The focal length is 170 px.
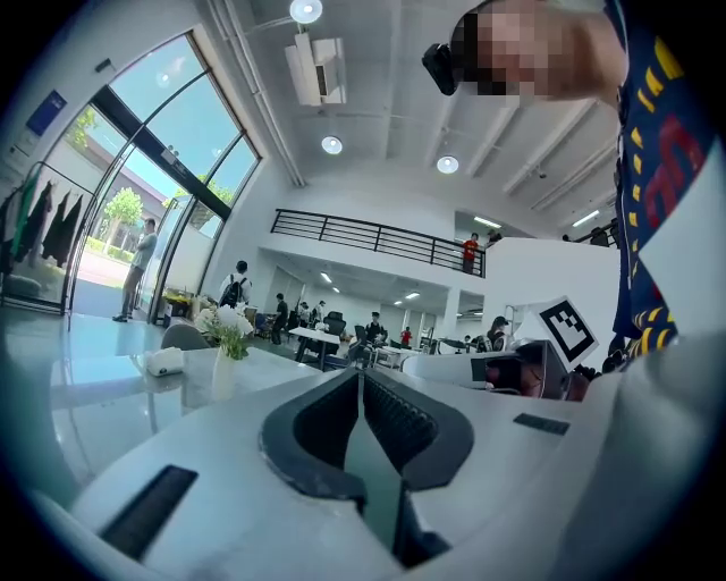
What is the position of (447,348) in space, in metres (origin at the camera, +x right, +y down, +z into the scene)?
(1.788, 1.282, 3.196)

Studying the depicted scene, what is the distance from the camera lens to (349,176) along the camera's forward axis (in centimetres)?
490.0

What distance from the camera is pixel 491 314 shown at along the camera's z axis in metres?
3.587

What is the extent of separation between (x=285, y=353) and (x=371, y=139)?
6380 millimetres

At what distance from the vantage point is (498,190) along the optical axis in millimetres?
4720

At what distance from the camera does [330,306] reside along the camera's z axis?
6.754 m

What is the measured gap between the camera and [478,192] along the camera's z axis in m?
4.723

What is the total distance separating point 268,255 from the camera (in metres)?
4.940

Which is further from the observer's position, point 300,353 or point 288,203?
point 288,203

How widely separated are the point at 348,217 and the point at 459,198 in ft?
12.058

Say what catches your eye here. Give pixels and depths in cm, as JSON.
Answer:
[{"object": "flowers", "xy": [230, 325], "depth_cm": 45.6}]

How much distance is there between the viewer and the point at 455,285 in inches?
160.51

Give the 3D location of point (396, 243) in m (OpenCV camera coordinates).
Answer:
(0.958, -1.181, 4.479)

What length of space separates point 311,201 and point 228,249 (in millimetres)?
2786

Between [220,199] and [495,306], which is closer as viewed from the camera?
[220,199]

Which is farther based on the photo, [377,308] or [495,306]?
[377,308]

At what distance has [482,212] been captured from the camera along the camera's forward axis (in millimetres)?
4645

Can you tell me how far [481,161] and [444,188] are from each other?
1.537 meters
